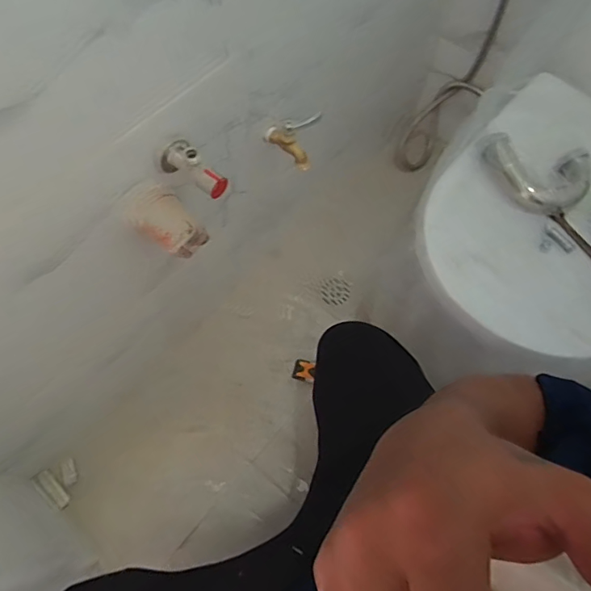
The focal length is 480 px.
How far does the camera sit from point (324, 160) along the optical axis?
45.19 inches

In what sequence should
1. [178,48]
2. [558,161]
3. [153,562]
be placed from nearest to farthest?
[178,48] < [558,161] < [153,562]

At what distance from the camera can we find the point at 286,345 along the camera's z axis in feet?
3.245

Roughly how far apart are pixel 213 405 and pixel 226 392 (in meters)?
0.035

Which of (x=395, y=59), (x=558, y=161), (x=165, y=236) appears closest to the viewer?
(x=165, y=236)

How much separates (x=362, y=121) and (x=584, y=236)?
2.198 ft

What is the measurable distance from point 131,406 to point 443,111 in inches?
37.64

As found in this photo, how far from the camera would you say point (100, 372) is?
86.0 centimetres

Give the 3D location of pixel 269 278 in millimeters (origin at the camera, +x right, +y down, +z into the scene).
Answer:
(-56, -36, 1020)

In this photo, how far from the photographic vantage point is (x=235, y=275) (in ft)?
3.252

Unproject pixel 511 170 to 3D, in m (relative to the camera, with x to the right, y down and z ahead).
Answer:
(0.291, -0.168, 0.640)

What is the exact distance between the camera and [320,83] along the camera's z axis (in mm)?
1263

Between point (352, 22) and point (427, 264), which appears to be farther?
point (352, 22)

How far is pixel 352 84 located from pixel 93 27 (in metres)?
0.949

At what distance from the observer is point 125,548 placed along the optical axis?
0.807 m

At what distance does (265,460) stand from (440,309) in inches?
18.20

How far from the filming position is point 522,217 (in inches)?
25.08

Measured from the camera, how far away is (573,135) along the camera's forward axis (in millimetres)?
768

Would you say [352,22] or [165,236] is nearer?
[165,236]

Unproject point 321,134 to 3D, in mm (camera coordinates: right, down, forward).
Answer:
(62, -383, 1130)

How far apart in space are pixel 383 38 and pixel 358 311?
2.129 ft

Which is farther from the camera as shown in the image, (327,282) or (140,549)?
(327,282)

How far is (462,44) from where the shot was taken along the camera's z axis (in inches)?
39.61
